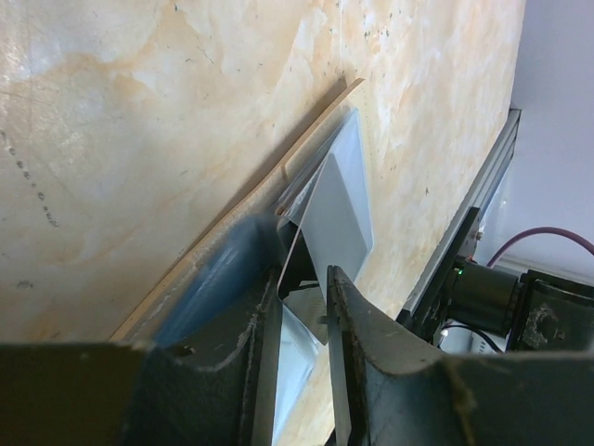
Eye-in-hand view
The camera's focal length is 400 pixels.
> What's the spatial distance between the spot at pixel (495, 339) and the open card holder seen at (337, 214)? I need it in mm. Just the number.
293
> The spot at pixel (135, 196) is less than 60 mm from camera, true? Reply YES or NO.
NO.
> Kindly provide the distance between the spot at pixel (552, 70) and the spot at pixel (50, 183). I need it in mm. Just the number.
607
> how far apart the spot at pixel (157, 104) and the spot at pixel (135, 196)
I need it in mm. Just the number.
23
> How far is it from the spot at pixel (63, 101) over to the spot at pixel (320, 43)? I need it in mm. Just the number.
94
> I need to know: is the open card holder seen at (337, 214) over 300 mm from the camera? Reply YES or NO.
NO.
